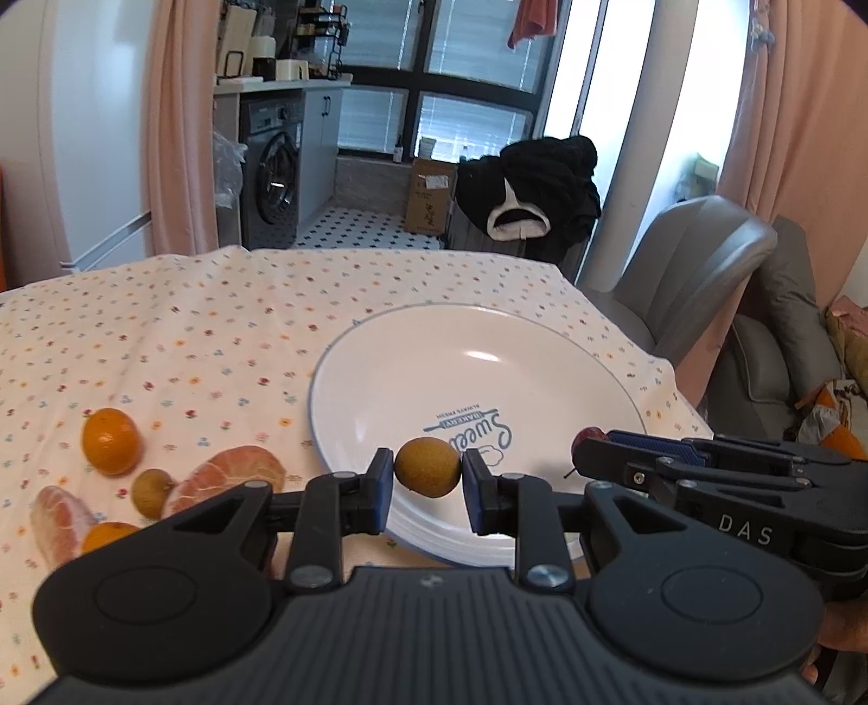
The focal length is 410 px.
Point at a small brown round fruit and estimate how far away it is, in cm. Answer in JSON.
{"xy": [427, 468], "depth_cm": 13.8}
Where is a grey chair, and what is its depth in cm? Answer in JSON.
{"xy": [689, 271], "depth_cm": 88.2}
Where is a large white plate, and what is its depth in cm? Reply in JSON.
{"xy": [434, 369], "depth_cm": 28.1}
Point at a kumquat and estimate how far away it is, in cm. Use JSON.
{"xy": [110, 442], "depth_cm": 16.7}
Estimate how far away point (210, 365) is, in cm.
26.2
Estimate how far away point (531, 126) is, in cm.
225.0
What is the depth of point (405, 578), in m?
0.059
